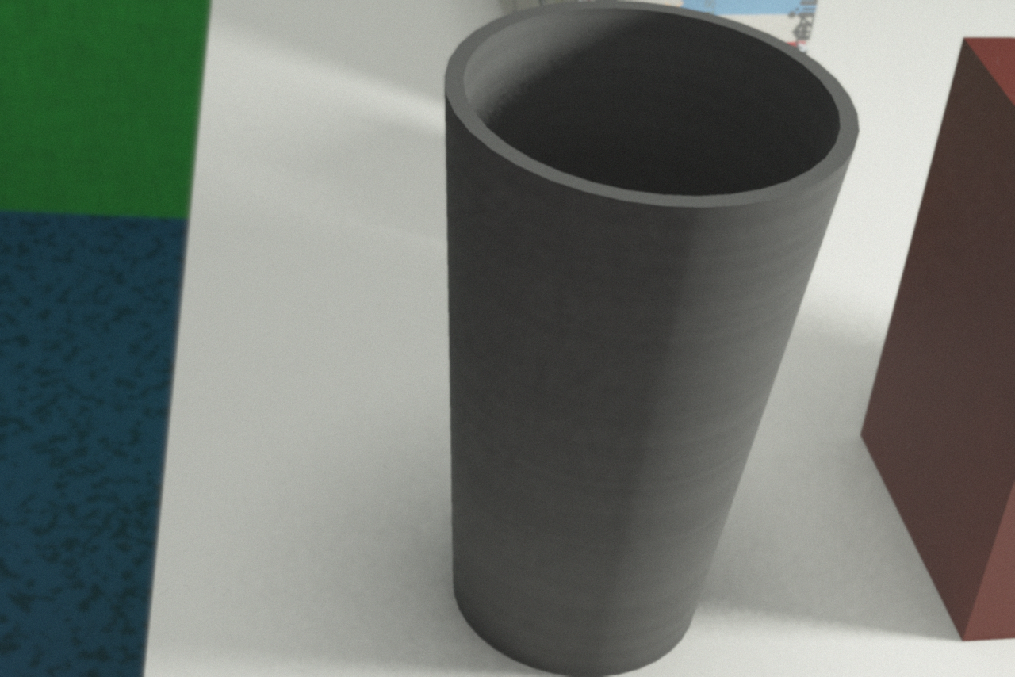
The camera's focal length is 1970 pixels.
Input: Which is closer to the camera if you compare the cup at (618, 308) and the spot at (604, 629)? Tell me briefly.
Output: I'd say the cup at (618, 308).
Input: Let me know the depth of the spot at (610, 437). Tell me briefly.
Output: Approximately 31.2 centimeters.
Input: If you measured from the camera, would the spot at (947, 298) or the spot at (503, 45) be closer? Tell me briefly.
Output: The spot at (503, 45) is closest.
Input: Estimate the real-world distance between the spot at (287, 181) and the cup at (618, 308). Tell me briefly.
Output: It comes to 19.7 centimeters.
Input: For this image, is the camera closer to the spot at (969, 564) or not, when compared with the spot at (287, 181)?
Output: yes
Input: Range to the spot at (744, 483)? Tell me briefly.
Output: Around 39.9 centimeters.
